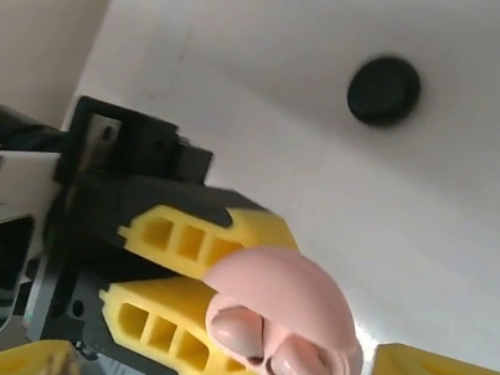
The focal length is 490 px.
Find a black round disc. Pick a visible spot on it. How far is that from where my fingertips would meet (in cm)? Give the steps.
Where the fingertips would meet: pixel (222, 364), depth ≈ 9.4 cm
Black round disc: pixel (385, 87), depth ≈ 31.8 cm
Ahead = object depth − fingertip depth = 31.8 − 9.4 = 22.4 cm
Right of the fingertips ≈ 10.9 cm
Down from the fingertips ≈ -10.1 cm
Distance = √(ahead² + right² + down²) = √(22.4² + 10.9² + (-10.1)²) = 26.9 cm
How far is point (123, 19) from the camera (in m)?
0.608
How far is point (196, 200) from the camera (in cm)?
15.9
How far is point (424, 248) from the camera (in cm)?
30.2
